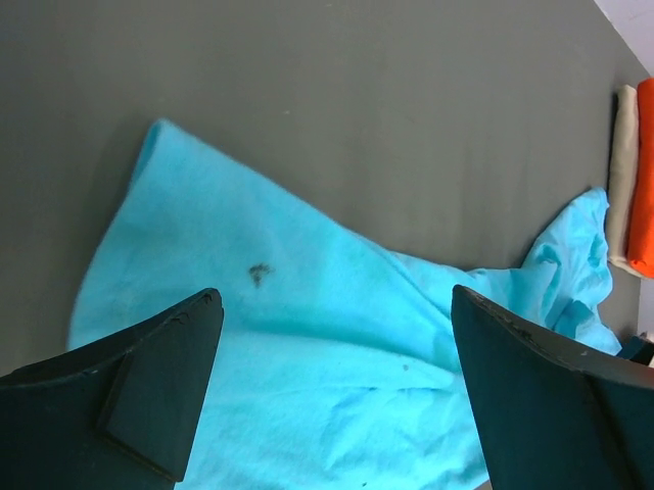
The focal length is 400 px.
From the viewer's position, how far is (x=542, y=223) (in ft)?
1.35

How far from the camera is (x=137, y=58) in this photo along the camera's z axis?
0.543 ft

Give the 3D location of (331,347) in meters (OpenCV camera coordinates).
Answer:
(0.000, 0.055, 0.216)

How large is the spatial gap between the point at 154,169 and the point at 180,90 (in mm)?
43

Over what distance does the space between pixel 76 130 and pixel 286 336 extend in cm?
12.7

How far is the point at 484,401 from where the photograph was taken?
115 millimetres

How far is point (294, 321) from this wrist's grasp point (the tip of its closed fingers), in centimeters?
6.4

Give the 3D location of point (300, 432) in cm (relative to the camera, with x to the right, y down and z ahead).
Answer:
(-1.7, 10.3, 21.8)

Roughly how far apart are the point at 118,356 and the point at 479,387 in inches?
3.87

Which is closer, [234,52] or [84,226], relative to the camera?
[84,226]

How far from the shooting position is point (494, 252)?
1.160ft

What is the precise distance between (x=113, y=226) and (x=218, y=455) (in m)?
0.12

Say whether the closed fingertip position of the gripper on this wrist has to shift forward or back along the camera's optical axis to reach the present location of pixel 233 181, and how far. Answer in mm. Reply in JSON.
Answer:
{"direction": "forward", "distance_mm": 32}

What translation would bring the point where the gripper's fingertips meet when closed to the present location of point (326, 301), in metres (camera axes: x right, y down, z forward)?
(-0.004, 0.011, 0.069)

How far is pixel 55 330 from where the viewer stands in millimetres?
151

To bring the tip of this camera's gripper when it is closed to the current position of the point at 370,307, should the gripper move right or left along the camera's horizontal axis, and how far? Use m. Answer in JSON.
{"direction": "right", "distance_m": 0.022}

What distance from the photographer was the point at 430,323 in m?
0.28

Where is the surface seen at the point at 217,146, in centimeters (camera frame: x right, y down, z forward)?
(-5.5, -4.7, 18.9)

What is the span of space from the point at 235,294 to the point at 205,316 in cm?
5.4

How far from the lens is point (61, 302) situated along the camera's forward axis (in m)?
0.15

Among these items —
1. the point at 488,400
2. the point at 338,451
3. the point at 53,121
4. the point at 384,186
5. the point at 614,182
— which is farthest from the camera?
the point at 614,182

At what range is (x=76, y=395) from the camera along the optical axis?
0.07 m

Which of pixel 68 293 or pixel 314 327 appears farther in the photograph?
pixel 314 327

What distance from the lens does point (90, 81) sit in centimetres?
15.5

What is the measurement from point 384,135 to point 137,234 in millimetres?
166

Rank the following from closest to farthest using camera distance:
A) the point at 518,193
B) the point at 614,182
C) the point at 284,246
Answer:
the point at 284,246 < the point at 518,193 < the point at 614,182

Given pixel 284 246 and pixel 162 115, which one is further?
pixel 284 246
